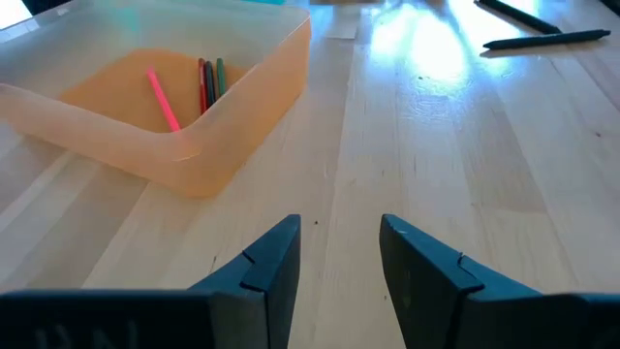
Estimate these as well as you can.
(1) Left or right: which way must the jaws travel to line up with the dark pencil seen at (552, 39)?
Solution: right
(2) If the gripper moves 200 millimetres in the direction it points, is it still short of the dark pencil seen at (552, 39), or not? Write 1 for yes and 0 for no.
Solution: 1
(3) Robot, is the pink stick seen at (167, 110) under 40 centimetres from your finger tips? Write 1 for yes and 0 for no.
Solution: 1
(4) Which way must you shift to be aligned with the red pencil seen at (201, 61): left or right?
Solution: left
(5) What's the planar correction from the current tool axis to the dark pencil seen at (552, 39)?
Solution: right: 10.2 inches, then up: 3.3 inches
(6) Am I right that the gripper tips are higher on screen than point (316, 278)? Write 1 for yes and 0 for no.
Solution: 1
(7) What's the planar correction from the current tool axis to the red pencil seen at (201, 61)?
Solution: left: 5.4 inches, then up: 2.3 inches
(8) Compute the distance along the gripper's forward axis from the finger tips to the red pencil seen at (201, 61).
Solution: about 11.0 inches
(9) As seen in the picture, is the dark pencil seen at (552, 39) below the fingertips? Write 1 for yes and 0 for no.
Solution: 0
